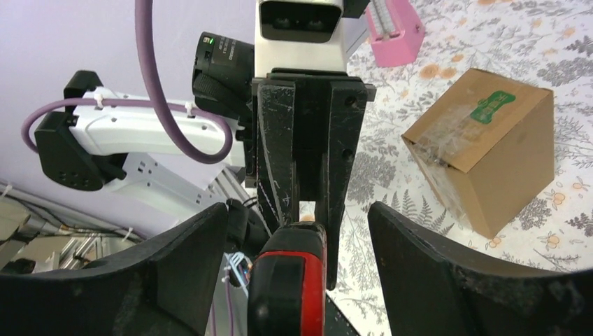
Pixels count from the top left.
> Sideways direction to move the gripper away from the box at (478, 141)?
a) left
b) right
a) left
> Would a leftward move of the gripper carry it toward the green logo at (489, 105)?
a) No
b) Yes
a) No
